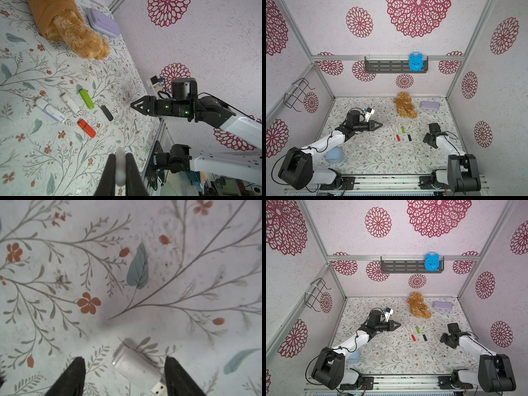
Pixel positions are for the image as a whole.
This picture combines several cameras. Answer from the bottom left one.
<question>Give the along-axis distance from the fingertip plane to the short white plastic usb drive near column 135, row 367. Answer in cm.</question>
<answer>1.5 cm</answer>
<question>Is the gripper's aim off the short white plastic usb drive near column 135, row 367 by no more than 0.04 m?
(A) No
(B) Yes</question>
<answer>B</answer>
